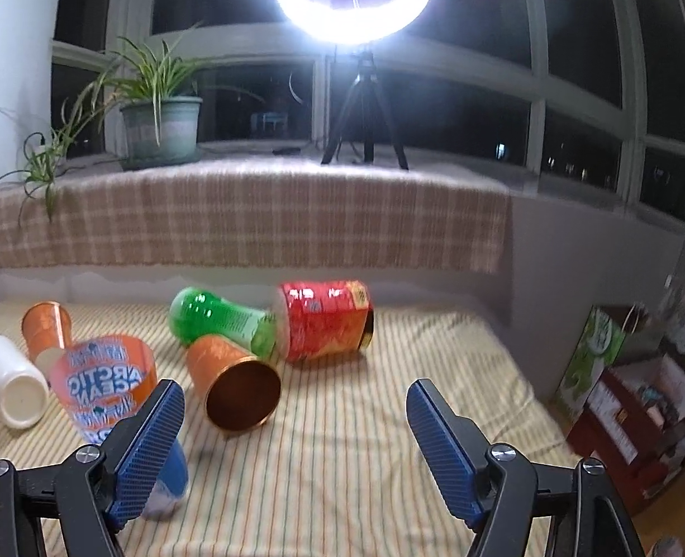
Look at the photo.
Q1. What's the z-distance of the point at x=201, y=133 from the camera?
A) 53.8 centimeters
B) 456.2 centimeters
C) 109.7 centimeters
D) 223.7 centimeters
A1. C)

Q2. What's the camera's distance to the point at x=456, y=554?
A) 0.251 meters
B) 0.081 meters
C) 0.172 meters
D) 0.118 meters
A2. C)

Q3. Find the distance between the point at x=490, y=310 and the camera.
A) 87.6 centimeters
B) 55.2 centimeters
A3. B)

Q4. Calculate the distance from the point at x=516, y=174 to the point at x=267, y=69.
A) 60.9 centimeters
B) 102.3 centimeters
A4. B)

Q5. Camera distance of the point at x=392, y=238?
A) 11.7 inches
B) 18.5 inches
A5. B)

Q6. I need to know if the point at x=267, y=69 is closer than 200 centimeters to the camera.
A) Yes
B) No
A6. A)

